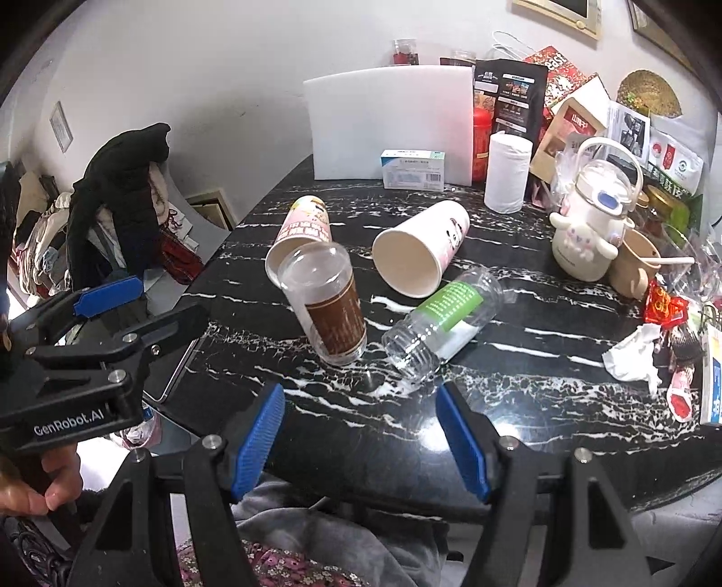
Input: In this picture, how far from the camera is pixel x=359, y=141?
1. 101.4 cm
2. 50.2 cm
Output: 2. 50.2 cm
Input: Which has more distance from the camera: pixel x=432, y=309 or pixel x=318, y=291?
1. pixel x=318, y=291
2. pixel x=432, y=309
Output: 2. pixel x=432, y=309
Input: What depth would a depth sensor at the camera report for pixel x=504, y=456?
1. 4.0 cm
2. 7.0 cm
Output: 2. 7.0 cm
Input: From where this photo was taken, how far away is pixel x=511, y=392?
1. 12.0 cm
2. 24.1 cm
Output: 2. 24.1 cm
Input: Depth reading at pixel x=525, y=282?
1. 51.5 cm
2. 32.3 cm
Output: 2. 32.3 cm
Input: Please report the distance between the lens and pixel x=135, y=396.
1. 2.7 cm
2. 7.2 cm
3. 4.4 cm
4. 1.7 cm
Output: 2. 7.2 cm
